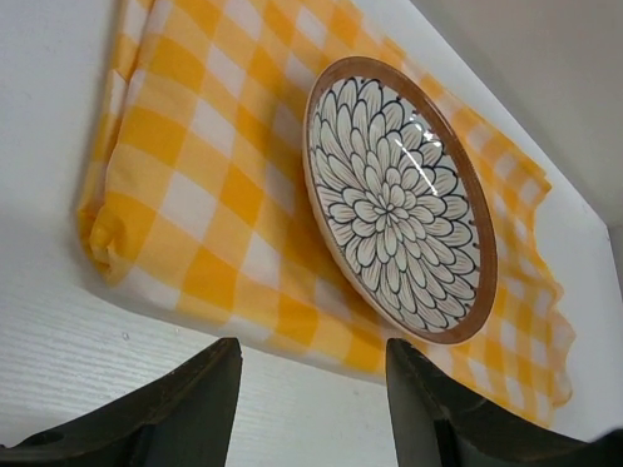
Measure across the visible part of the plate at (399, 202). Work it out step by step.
True span ≈ 19.9 cm
Edge pixels: (339, 60), (456, 342)
Span in pixels = sqrt((456 - 339)^2 + (342 - 60)^2) = 305 px
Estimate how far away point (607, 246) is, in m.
0.83
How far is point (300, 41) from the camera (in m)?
0.34
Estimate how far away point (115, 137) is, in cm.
22.0
